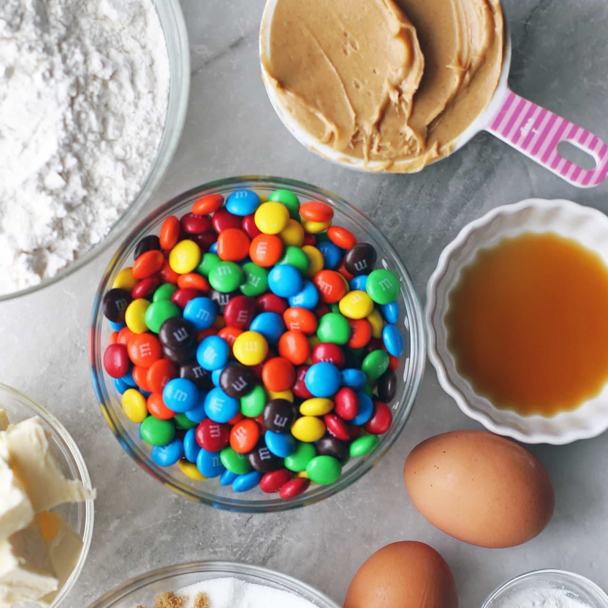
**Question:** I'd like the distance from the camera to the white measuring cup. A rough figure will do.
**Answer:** 36 cm from the camera.

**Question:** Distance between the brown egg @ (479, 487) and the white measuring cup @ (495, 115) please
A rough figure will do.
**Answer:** Around 13 cm.

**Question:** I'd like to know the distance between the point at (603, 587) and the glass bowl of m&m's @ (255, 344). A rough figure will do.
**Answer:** It's about 18 cm.

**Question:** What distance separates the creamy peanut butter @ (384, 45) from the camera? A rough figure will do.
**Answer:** Its depth is about 35 cm.

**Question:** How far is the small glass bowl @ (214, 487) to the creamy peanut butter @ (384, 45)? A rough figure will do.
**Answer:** I'd say 17 cm.

